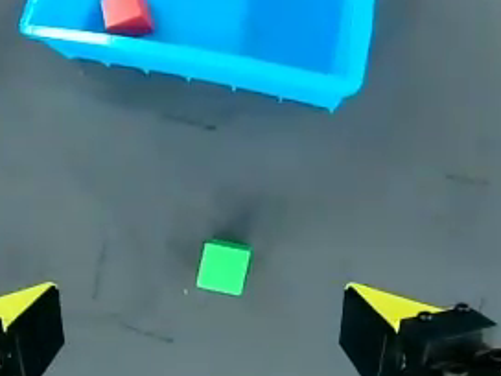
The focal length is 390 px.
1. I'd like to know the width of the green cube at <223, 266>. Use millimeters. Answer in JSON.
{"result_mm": 31}
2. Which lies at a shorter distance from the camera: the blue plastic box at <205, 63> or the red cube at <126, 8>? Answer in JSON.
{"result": "blue plastic box"}
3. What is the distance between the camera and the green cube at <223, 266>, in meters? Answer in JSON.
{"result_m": 0.237}
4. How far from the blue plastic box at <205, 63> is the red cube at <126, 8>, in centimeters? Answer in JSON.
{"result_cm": 9.7}
